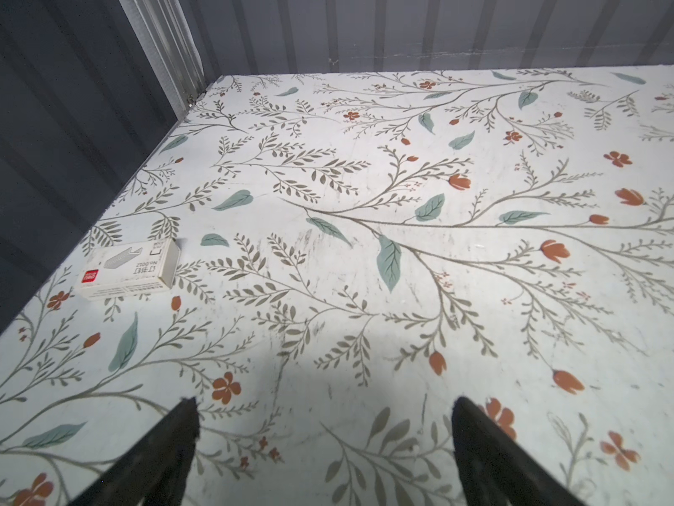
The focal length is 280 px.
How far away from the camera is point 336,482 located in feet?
0.391

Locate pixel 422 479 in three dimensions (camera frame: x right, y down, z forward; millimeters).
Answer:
(35, 87, 119)

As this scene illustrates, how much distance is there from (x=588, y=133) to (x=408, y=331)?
0.227 m

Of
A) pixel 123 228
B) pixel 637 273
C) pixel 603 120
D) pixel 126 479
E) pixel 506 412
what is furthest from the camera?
pixel 603 120

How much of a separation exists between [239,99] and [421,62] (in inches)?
8.86

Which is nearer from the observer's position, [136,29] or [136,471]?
[136,471]

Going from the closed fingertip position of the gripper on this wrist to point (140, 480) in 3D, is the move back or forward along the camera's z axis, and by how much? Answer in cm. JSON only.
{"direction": "back", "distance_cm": 3.1}

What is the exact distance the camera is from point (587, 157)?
0.224 meters

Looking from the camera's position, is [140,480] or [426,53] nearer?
[140,480]

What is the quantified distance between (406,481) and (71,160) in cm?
36.7

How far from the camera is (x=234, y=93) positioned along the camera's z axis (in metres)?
0.329

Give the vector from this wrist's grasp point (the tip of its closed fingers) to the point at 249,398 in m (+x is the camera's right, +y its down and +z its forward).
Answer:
(-0.039, 0.017, 0.044)

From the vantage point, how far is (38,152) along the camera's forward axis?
237 mm

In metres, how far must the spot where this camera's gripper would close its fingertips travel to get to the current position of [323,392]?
0.046

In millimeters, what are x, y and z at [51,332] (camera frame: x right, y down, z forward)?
(-176, 46, 165)

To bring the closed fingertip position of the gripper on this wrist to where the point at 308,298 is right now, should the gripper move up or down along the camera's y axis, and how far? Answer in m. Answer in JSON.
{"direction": "up", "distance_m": 0.025}

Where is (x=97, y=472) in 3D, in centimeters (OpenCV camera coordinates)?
(-11.0, 9.4, 12.4)

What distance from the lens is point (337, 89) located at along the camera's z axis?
1.038 feet

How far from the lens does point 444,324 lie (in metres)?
0.156

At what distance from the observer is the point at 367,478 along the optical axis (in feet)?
0.391

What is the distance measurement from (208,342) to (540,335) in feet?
0.576

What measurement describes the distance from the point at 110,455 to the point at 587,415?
0.708ft

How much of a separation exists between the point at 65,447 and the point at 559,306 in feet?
0.849

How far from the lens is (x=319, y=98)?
306 millimetres

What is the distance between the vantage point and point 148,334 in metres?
0.162

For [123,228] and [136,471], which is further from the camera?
[123,228]

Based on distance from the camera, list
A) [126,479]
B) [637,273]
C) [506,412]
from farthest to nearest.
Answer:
[637,273] > [506,412] > [126,479]
